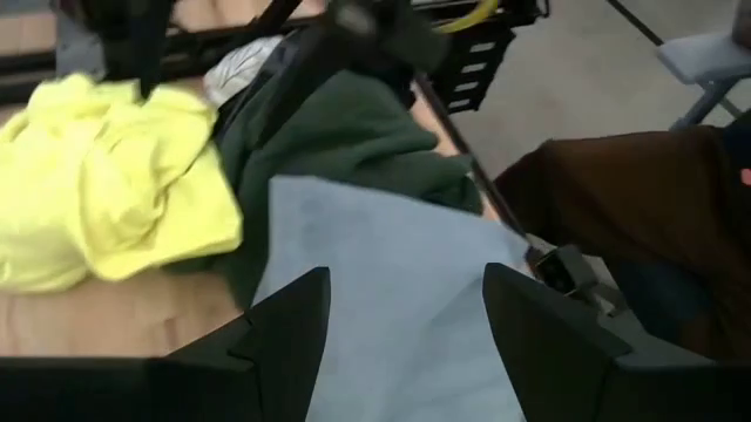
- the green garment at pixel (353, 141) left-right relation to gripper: left
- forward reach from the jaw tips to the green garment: 10.9 inches
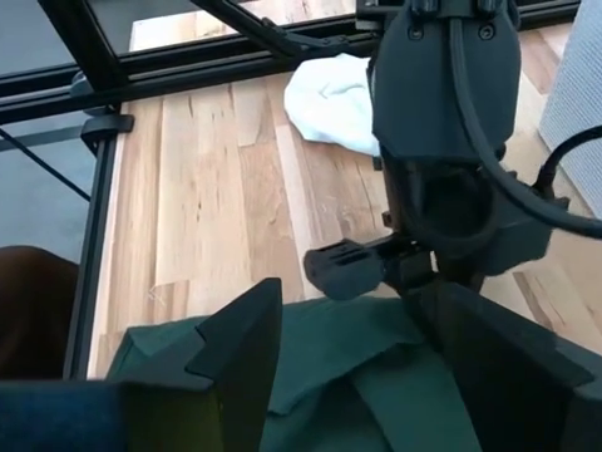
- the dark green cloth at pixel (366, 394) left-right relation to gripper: right
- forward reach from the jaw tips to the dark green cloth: 5.3 inches
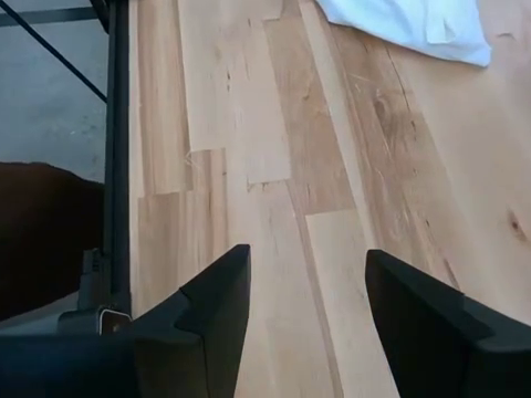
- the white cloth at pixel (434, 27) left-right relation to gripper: right
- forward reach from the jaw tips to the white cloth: 11.8 inches
